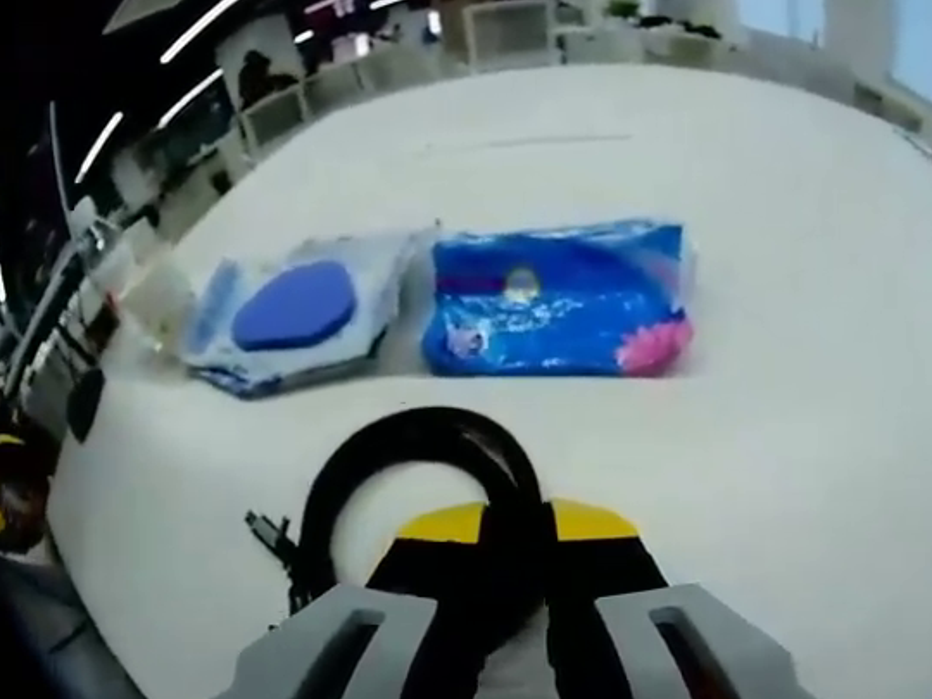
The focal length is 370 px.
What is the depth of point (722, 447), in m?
0.128
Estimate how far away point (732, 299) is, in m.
0.176
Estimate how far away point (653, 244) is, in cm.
16.8
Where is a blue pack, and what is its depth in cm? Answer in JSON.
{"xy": [563, 301], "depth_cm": 18.1}
